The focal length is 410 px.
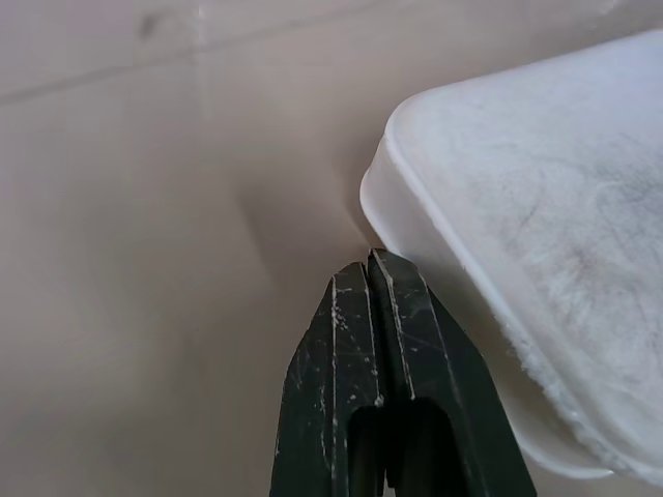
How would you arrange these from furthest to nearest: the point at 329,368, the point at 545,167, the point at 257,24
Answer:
the point at 257,24 → the point at 545,167 → the point at 329,368

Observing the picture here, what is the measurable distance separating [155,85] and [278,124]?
40 mm

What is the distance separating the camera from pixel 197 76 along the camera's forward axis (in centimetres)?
12.7

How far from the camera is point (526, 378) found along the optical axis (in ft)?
0.241

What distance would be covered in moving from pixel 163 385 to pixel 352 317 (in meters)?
0.044

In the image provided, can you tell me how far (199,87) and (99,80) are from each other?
29mm

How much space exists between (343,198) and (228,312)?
42mm

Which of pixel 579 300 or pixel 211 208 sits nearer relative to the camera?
pixel 579 300

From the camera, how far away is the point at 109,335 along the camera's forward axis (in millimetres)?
86

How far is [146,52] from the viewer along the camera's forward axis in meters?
0.128

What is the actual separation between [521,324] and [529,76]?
7.7 cm

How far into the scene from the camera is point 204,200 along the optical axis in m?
0.106

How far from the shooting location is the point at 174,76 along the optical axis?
126mm

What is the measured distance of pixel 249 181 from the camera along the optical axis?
11.0 cm

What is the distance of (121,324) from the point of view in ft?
0.288

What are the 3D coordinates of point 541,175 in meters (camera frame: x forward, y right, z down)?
(0.095, 0.049, -0.018)

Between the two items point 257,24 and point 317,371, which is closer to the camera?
point 317,371

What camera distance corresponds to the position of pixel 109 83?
0.395ft

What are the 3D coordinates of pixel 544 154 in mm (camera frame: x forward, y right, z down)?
(99, 52, -23)

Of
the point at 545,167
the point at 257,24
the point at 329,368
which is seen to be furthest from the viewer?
the point at 257,24

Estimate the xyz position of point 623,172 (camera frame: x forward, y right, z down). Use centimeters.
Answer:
(10.1, 7.2, -1.9)

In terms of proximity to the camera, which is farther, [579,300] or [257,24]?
[257,24]
